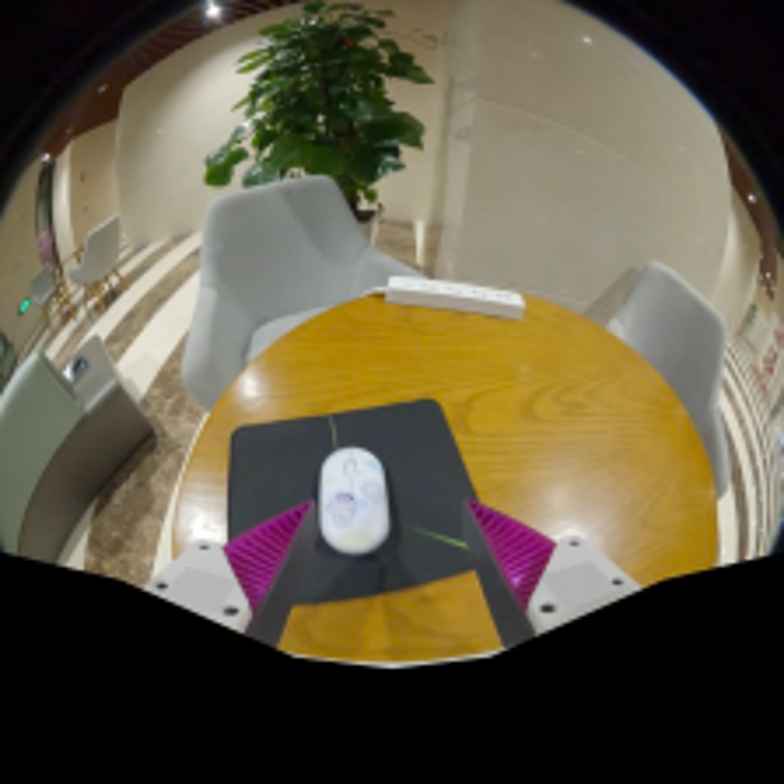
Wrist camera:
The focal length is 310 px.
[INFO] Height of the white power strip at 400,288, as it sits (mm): 29
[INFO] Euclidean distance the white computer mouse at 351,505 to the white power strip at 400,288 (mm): 361
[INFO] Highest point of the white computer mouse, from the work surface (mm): 30
